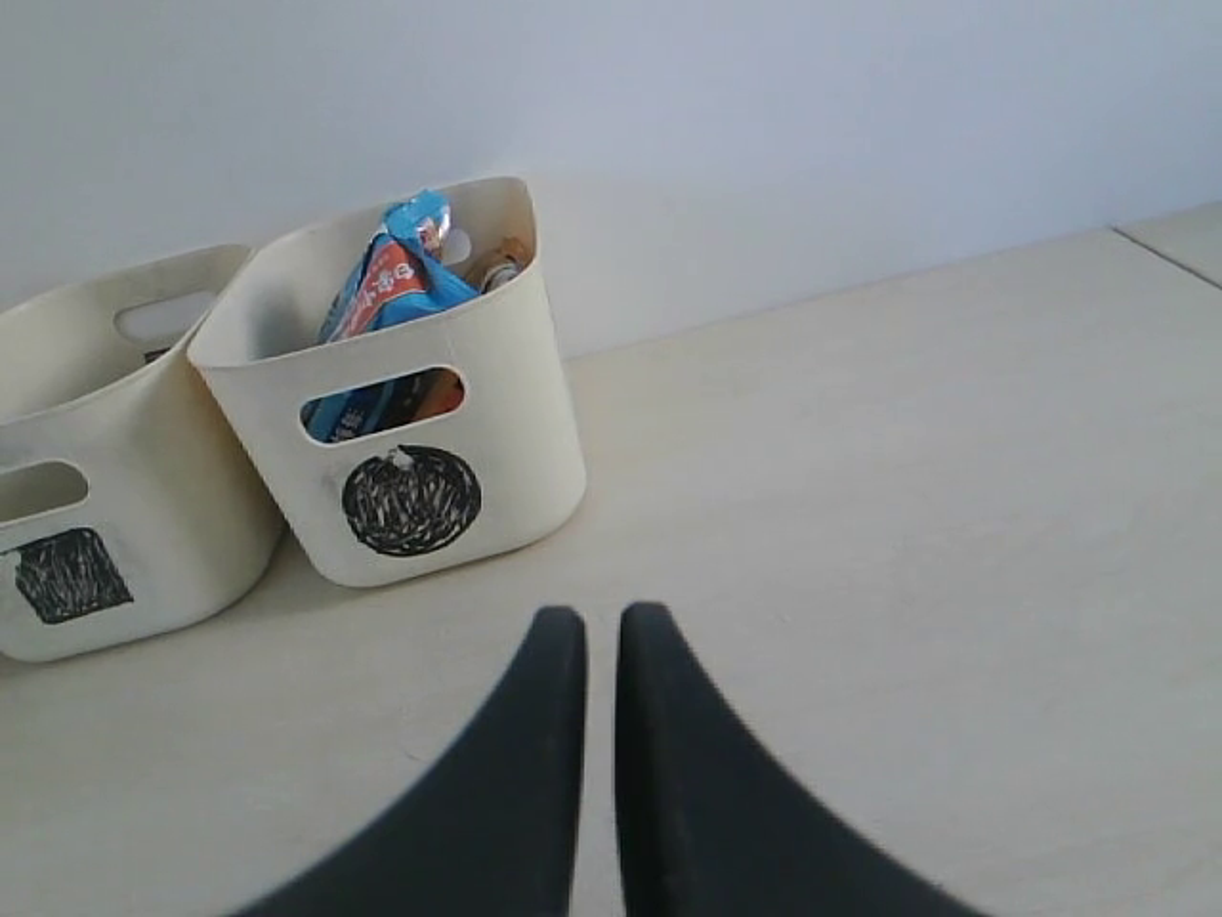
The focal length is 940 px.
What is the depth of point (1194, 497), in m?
0.41
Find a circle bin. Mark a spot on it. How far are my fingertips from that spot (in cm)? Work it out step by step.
Where the fingertips would meet: at (603, 669), depth ≈ 12.0 cm
Circle bin: at (526, 409), depth ≈ 45.9 cm
Ahead = object depth - fingertip depth = 45.9 - 12.0 = 33.9 cm
Right of the fingertips ≈ -4.0 cm
Down from the fingertips ≈ -3.7 cm
Total distance = √(ahead² + right² + down²) = √(33.9² + (-4.0)² + (-3.7)²) = 34.3 cm
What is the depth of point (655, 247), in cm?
66.0
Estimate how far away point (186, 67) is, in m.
0.59
